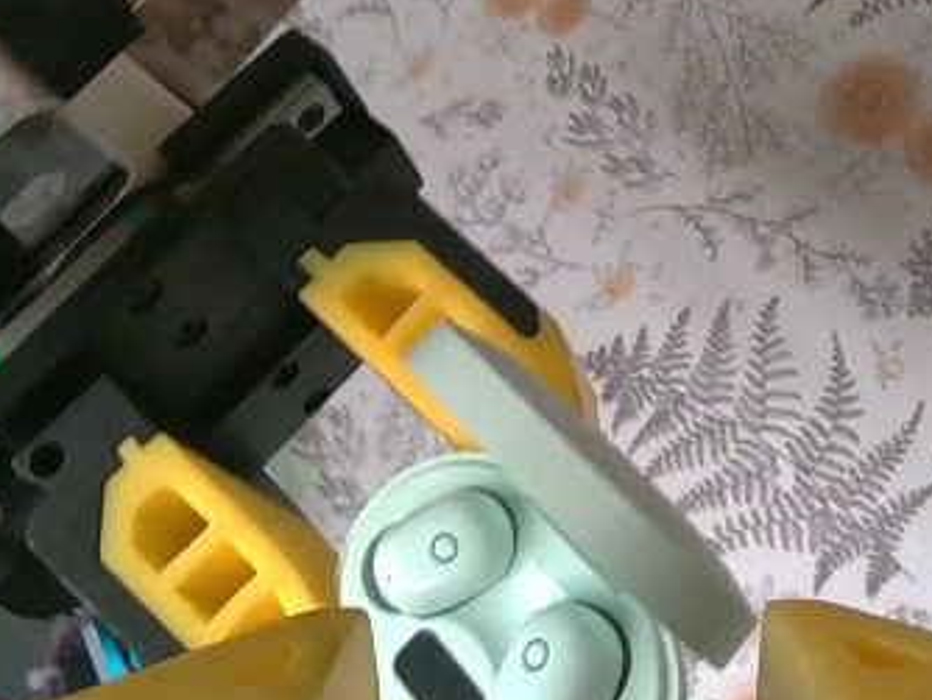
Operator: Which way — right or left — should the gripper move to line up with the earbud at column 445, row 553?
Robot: Left.
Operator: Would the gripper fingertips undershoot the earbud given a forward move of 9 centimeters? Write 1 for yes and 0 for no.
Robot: 0
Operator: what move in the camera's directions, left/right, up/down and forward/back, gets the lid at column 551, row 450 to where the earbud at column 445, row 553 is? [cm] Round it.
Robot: 2 centimeters left, 2 centimeters down, 3 centimeters forward.
